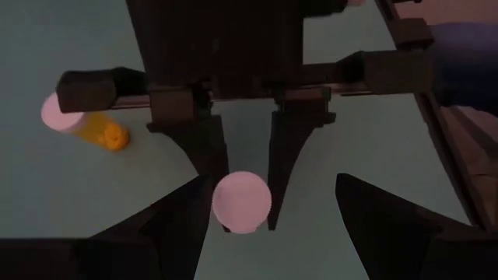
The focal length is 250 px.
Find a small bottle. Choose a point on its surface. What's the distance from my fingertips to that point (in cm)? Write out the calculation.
Where the fingertips would meet: at (274, 186), depth ≈ 11.0 cm
Small bottle: at (90, 125), depth ≈ 16.4 cm
Forward = object depth - fingertip depth = 16.4 - 11.0 = 5.4 cm
Right of the fingertips ≈ -11.5 cm
Down from the fingertips ≈ -3.0 cm
Distance = sqrt(forward^2 + right^2 + down^2) = sqrt(5.4^2 + (-11.5)^2 + (-3.0)^2) = 13.1 cm
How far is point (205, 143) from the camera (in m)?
0.135
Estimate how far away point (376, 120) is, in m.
0.204
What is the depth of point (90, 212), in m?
0.189
